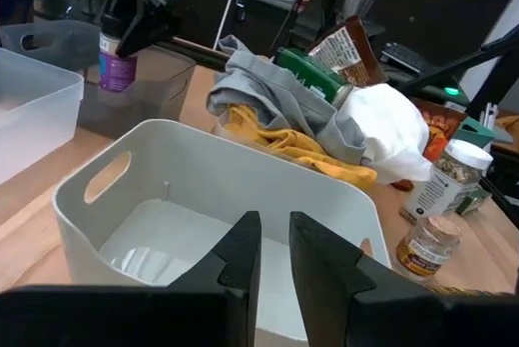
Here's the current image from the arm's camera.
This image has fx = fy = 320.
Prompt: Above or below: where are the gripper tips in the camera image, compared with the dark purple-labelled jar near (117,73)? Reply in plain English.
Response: In the camera image, the gripper tips are below the dark purple-labelled jar near (117,73).

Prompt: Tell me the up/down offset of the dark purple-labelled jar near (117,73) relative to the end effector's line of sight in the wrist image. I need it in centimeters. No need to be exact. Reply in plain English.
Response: In the gripper frame, the vertical correction needed to align with the dark purple-labelled jar near (117,73) is 3 centimetres up.

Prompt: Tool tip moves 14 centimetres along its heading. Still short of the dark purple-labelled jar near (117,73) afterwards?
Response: yes

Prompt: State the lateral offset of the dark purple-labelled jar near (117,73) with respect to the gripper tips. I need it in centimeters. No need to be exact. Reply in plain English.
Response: The arm's lateral step to align the jaws with the dark purple-labelled jar near (117,73) is 17 centimetres left.

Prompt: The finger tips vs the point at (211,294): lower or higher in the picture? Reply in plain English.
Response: The finger tips are higher in the picture.

